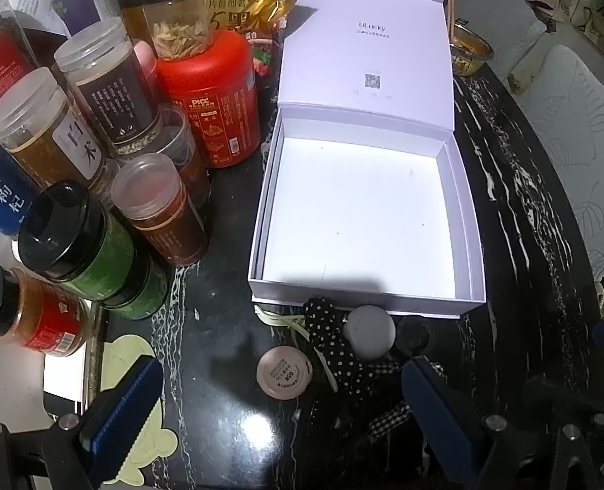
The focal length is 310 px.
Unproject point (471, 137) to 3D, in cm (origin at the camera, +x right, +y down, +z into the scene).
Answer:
(28.3, -18.6, 43.2)

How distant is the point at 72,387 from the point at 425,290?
39.7cm

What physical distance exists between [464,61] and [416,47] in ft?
0.834

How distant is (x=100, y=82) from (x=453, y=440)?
271mm

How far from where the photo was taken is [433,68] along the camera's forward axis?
32.3cm

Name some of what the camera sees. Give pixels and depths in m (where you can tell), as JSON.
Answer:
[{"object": "small black jar", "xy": [412, 335], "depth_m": 0.288}, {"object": "pale yellow mat", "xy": [134, 358]}, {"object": "pink round compact", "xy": [284, 373], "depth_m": 0.265}, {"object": "open white box", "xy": [358, 219], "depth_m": 0.355}, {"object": "checked scrunchie", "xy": [385, 422], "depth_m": 0.240}, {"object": "green jar", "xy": [79, 239], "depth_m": 0.156}]

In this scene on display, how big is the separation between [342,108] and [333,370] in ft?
0.905

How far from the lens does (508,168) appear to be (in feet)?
1.345

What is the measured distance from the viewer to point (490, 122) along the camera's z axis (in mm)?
457

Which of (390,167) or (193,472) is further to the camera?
(390,167)

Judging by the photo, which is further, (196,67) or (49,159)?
(196,67)

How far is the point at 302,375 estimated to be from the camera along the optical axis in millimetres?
262

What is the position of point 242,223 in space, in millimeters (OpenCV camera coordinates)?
(-67, -25, 344)

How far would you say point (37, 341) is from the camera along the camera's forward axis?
178 millimetres

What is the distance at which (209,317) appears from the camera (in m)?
0.304

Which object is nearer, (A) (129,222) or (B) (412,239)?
(A) (129,222)

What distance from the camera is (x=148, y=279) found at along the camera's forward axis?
0.255 m

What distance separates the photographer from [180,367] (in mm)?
280
